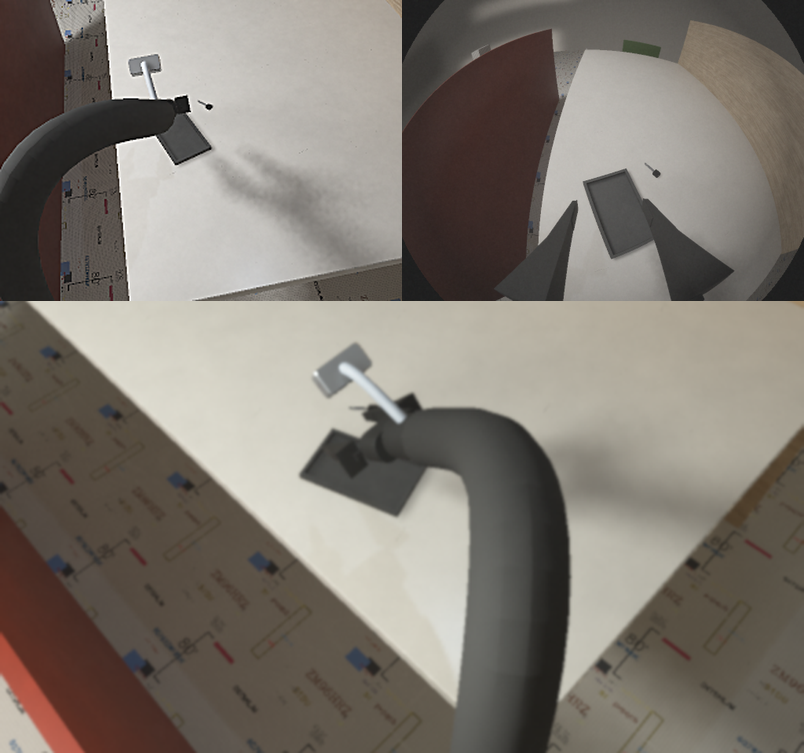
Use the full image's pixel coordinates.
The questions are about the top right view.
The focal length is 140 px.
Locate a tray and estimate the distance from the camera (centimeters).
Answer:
(618, 212), 27.1 centimeters

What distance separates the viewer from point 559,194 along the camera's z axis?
290 mm

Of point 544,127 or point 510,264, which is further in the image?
point 544,127

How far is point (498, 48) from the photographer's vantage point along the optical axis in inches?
14.06

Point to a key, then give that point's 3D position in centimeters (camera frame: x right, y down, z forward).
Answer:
(654,172), at (13.5, 5.7, 33.6)

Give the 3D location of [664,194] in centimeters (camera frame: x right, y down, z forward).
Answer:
(15.3, 11.0, 30.3)

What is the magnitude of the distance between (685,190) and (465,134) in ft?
2.352

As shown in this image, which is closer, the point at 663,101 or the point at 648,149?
the point at 648,149

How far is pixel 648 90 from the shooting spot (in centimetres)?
60.9

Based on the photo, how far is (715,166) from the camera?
362 mm

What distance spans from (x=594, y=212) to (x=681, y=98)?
69.9 centimetres

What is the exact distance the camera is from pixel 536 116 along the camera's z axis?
0.952 meters

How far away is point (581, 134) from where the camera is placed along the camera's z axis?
0.401 metres

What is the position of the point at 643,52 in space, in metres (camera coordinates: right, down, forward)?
(0.521, -1.270, 1.381)

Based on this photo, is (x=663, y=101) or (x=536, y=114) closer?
(x=663, y=101)

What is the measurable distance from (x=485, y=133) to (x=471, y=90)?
0.192m

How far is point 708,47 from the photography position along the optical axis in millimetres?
663

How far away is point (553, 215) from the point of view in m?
0.258

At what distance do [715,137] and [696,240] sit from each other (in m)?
0.443
